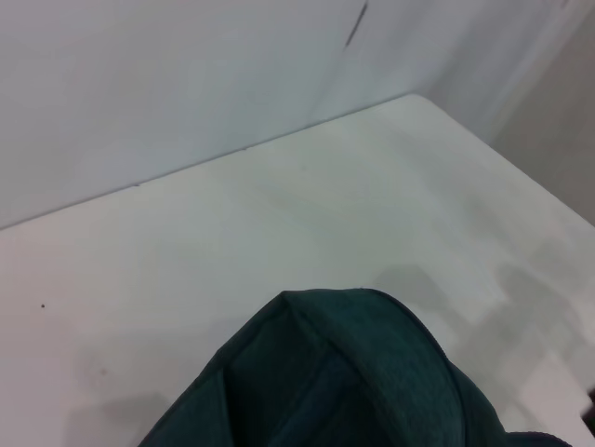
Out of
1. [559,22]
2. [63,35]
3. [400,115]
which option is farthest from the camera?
[559,22]

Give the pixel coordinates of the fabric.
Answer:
(352, 372)

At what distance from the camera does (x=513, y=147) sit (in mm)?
1529

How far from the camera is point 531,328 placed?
1.793 feet

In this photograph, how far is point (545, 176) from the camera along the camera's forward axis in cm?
150.9

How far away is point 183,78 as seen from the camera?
1.370 ft

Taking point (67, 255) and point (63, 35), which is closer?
point (63, 35)

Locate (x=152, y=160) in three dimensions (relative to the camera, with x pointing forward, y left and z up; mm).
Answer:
(463, 114, 54)

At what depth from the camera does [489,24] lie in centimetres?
83.5

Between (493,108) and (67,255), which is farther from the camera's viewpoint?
(493,108)

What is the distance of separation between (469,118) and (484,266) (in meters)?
0.67

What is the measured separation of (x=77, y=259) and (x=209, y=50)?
177 mm

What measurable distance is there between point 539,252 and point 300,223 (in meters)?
0.30

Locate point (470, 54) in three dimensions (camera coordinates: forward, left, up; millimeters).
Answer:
(872, -273, 262)

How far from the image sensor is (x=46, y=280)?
38.0 centimetres

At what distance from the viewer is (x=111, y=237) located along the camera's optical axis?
1.396 feet

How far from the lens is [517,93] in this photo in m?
1.35

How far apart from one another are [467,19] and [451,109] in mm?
285
